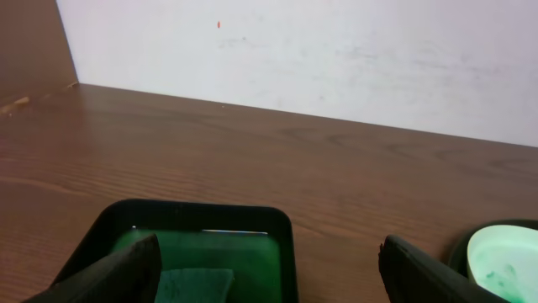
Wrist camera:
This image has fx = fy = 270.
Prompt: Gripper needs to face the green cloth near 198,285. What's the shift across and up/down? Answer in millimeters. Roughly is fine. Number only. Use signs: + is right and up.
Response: (-58, -123)

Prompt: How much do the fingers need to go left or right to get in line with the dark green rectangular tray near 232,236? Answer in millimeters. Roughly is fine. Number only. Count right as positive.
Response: -42

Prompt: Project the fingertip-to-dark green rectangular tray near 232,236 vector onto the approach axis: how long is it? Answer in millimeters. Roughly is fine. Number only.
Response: 158

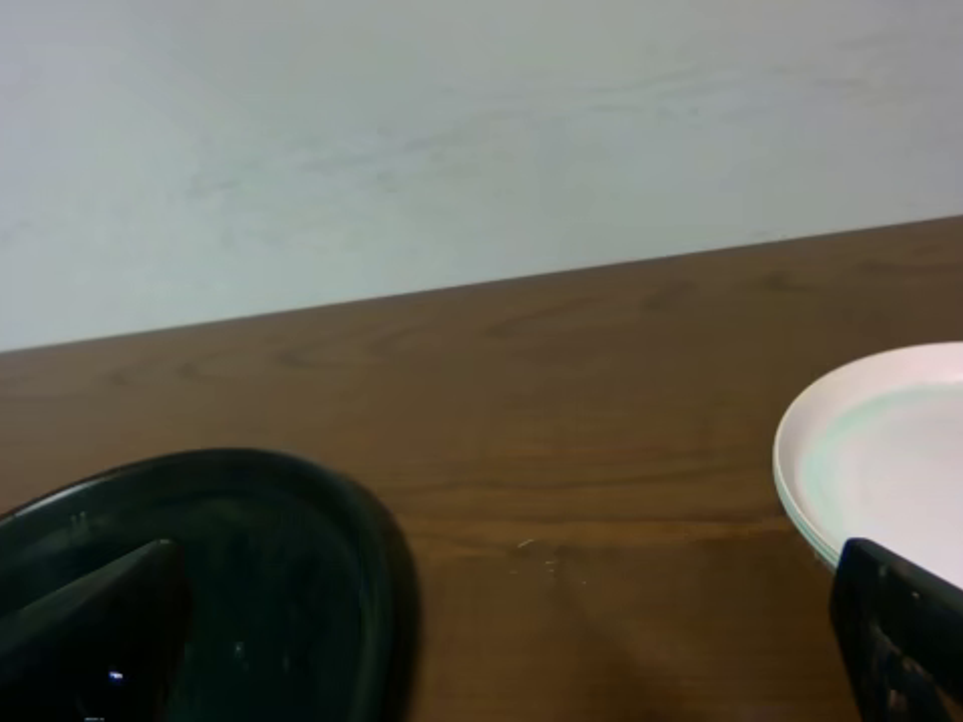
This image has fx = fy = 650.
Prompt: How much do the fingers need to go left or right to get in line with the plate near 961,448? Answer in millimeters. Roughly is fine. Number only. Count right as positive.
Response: 222

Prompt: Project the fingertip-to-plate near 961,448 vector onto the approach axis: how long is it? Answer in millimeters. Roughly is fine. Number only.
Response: 195

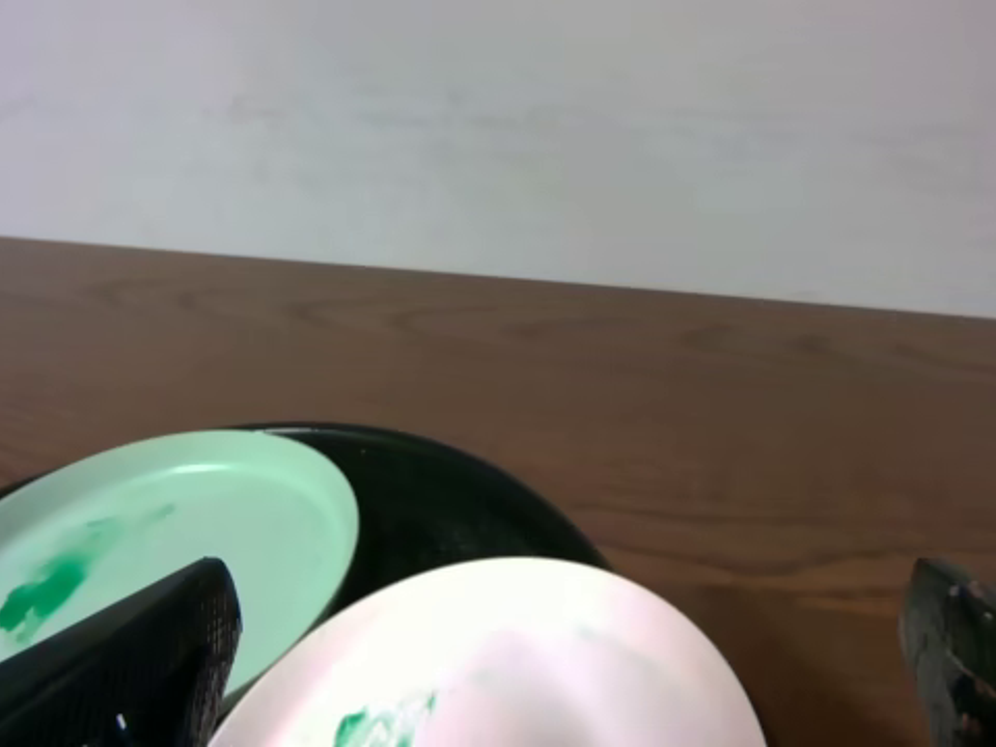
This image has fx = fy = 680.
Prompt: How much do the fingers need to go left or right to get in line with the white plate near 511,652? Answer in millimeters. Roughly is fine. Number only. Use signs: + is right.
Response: -20

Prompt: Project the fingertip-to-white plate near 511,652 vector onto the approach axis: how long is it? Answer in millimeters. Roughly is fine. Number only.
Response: 126

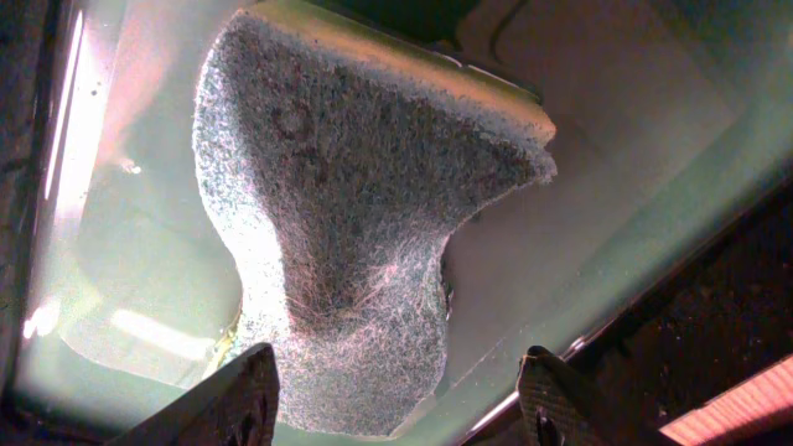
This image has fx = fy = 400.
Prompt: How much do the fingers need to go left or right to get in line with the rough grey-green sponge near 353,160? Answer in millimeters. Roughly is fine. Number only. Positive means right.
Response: -8

